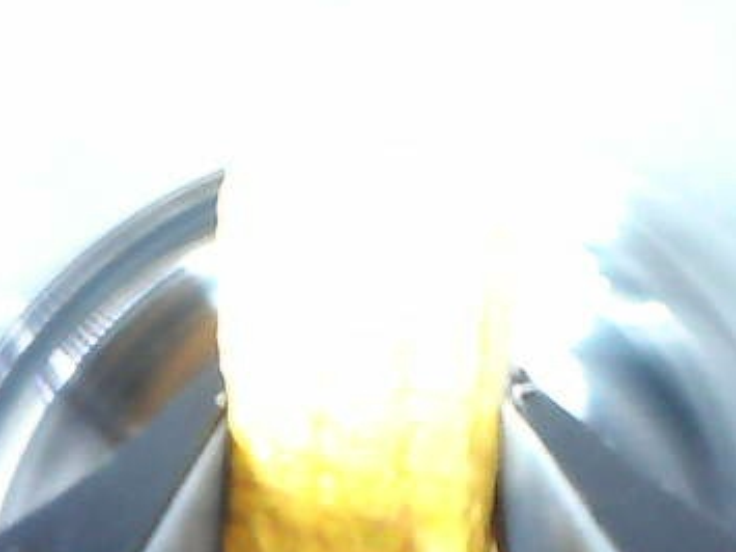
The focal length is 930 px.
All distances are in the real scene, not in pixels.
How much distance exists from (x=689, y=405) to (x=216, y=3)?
0.33 meters

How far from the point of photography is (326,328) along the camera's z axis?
10.1 centimetres

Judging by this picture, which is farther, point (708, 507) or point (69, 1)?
point (69, 1)

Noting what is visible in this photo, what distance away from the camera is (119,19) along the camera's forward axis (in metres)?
0.49

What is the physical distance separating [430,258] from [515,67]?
1.175ft

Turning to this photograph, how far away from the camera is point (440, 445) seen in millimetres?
104

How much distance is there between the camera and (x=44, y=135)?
1.517ft

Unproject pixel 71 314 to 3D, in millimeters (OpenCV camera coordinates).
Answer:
(-84, 11, 268)

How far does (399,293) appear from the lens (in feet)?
0.33

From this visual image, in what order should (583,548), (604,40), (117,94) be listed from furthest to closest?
(117,94) > (604,40) > (583,548)

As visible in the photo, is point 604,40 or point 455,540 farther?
point 604,40

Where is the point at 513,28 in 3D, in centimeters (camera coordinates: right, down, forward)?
(7.1, -12.1, 45.0)

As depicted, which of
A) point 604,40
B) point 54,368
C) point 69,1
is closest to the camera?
point 54,368

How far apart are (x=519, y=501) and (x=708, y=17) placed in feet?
1.24

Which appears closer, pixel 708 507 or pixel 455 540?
pixel 455 540

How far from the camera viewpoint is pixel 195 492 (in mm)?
102

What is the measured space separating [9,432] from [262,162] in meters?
0.19

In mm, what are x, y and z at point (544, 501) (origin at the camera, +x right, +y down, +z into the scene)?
(20, 25, 109)

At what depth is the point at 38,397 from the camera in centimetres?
26.4

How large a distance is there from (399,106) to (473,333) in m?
0.03

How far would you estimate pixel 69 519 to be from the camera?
88 millimetres

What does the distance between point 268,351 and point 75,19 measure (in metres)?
0.44

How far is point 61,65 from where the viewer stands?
480mm
